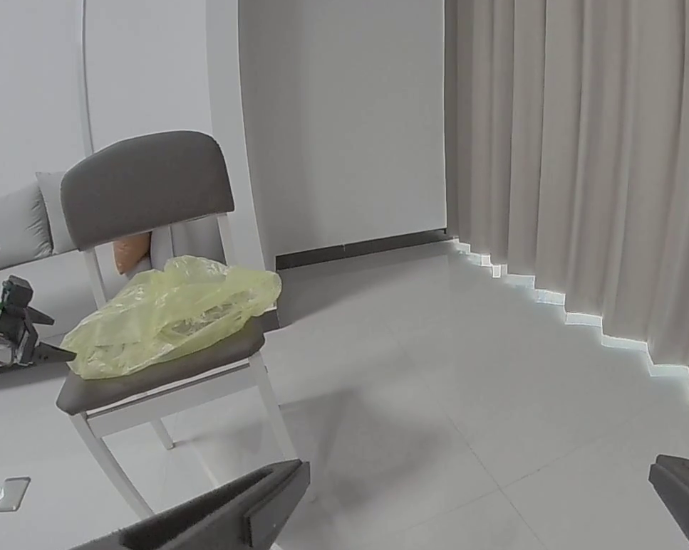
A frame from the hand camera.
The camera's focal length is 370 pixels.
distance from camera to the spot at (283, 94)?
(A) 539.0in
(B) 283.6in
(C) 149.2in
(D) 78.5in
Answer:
(D)
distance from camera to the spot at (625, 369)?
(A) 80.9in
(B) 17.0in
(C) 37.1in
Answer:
(C)
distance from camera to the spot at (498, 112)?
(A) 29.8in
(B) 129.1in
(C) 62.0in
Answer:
(C)
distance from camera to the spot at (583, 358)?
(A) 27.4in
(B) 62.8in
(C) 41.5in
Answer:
(C)
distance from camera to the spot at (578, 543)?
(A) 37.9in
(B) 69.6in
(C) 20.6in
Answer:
(C)
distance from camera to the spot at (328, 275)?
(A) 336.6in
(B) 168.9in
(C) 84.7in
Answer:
(C)
